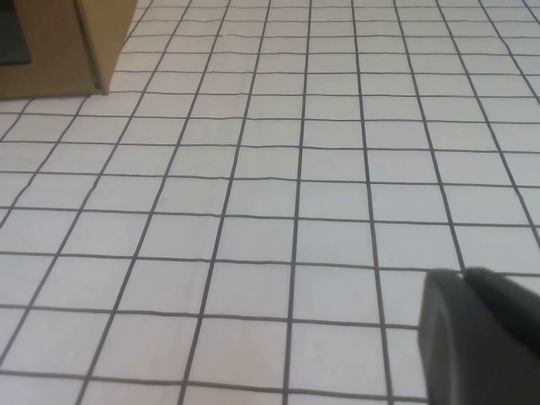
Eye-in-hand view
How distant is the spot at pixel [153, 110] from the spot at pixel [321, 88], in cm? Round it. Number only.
15
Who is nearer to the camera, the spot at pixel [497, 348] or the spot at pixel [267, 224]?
spot at pixel [497, 348]
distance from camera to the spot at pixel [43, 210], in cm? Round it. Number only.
34
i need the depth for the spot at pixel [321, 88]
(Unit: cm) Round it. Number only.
45
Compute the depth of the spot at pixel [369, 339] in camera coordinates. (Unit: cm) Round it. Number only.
26
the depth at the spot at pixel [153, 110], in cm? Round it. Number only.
43
